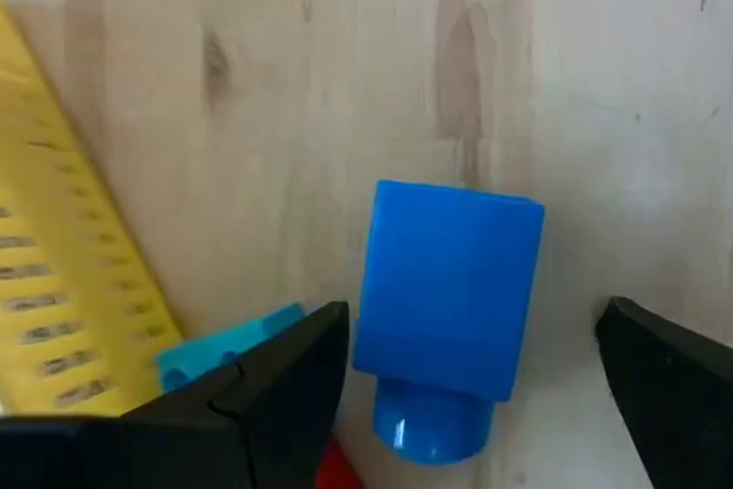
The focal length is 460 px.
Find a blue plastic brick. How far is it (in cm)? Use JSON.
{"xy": [449, 312], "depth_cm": 8.6}
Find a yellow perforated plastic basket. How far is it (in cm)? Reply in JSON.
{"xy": [44, 262], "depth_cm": 10.2}
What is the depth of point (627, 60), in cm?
10.6
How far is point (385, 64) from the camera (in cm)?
11.7
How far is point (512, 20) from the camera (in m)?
0.11
